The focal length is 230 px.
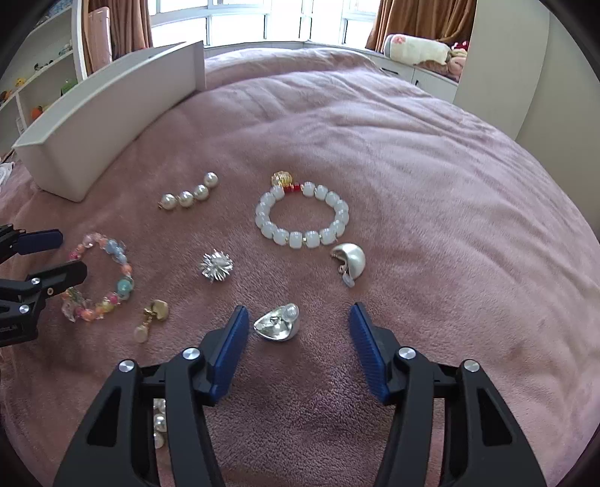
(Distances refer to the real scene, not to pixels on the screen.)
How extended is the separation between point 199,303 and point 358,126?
0.864 ft

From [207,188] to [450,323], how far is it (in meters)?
0.200

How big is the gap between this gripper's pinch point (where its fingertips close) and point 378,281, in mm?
50

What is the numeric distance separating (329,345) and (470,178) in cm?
25.3

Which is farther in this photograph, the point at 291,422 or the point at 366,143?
the point at 366,143

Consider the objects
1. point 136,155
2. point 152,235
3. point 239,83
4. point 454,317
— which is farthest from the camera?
point 239,83

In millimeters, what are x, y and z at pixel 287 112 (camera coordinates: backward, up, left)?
(-264, 180, 17)

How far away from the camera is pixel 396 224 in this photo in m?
0.160

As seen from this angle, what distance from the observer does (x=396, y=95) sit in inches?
15.73

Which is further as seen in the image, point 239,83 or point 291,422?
point 239,83

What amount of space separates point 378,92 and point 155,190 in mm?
443

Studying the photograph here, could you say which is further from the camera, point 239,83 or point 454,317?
point 239,83

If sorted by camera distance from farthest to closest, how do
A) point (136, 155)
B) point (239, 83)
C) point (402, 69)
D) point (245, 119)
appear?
point (402, 69)
point (239, 83)
point (245, 119)
point (136, 155)

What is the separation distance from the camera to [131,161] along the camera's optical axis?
0.621 feet

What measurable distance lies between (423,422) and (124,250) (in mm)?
195

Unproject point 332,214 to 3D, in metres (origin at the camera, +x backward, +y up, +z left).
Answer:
(-0.166, 0.026, -0.023)

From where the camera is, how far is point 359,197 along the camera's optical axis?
0.175m

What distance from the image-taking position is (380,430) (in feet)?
0.273

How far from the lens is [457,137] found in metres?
0.293

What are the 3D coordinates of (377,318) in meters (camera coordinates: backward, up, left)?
(-0.120, -0.039, -0.043)

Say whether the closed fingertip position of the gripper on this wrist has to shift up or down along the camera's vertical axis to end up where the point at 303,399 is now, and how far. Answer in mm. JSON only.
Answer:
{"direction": "down", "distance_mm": 38}

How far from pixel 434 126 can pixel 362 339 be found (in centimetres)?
38.5

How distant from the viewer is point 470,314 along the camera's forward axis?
0.115 meters

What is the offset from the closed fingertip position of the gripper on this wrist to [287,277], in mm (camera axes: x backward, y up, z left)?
(-8, 20, 9)

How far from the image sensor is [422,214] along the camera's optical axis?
6.64 inches

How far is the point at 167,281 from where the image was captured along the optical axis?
0.130 meters

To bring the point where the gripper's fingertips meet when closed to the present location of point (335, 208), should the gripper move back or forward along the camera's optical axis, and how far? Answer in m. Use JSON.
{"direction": "forward", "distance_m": 0.039}
